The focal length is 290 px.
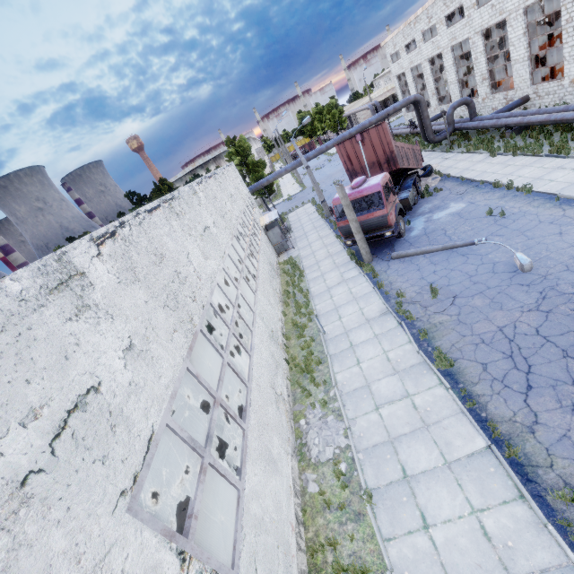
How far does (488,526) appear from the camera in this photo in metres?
5.59

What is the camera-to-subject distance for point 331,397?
983 centimetres

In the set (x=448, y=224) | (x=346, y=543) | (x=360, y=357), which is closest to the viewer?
(x=346, y=543)

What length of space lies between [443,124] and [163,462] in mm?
35983

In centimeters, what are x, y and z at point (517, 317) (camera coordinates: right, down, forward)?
(716, 96, 890)

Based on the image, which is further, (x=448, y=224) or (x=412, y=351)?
(x=448, y=224)

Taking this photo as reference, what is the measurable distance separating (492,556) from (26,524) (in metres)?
7.23

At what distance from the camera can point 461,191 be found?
17.6 metres

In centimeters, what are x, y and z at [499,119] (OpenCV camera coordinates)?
(1564, -1233, 2116)

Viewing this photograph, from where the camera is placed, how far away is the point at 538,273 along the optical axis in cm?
990

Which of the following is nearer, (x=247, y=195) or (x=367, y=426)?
(x=367, y=426)

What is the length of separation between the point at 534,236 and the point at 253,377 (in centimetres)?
1220

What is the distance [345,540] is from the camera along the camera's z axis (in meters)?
6.48

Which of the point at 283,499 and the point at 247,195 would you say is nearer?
the point at 283,499

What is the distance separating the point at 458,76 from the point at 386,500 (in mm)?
38022

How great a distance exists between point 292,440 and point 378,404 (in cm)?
288

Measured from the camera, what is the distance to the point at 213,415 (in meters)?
5.86

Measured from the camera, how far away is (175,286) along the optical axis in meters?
6.69

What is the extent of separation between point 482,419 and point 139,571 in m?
7.59

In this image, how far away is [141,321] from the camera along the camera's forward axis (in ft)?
16.7

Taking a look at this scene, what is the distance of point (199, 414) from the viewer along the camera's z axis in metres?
12.3

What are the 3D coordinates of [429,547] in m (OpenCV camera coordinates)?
(2.85, 5.22, 5.75)

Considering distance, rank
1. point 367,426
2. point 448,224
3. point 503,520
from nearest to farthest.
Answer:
1. point 503,520
2. point 367,426
3. point 448,224
